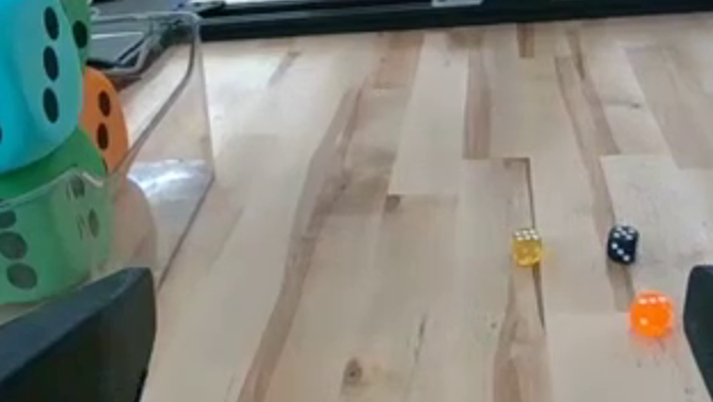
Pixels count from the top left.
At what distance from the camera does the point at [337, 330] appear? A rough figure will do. 0.35 m.
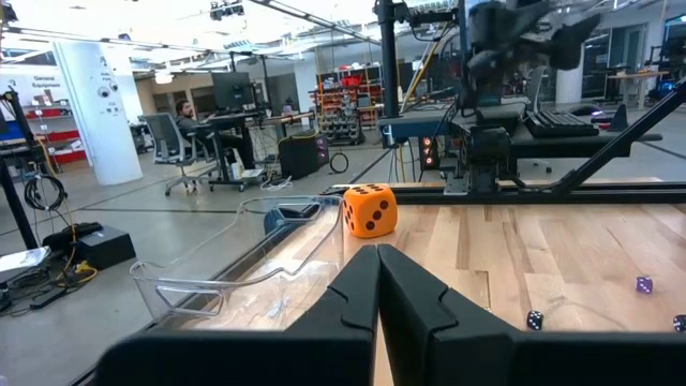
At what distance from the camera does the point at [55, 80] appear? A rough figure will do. 4.88 m.
